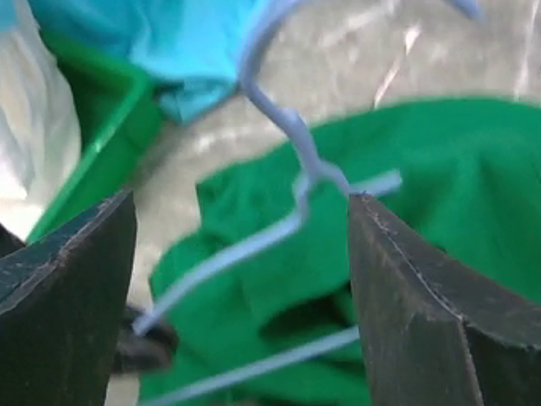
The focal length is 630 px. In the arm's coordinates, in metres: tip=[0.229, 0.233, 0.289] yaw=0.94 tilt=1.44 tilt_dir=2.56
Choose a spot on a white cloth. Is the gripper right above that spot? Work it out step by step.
White cloth: at (13, 156)
Spot straight below the gripper: (405, 393)
Error right in the image ≈ -0.266 m
Error up in the image ≈ 0.170 m
Image right, in the arm's axes = (cos(yaw), sin(yaw)) = (cos(0.94), sin(0.94)) = (0.590, 0.808)
Image up, in the arm's axes = (-sin(yaw), cos(yaw)) = (-0.808, 0.590)
Move = error right · image right + error up · image up = -0.266 · (0.590, 0.808) + 0.170 · (-0.808, 0.590) = (-0.294, -0.115) m
New position = tip + move = (0.229, 0.233) + (-0.294, -0.115) = (-0.065, 0.118) m
Distance to move = √((-0.294)² + (-0.115)²) = 0.316 m
Lined up (within 0.02 m)? 0.316 ≥ 0.02, so no
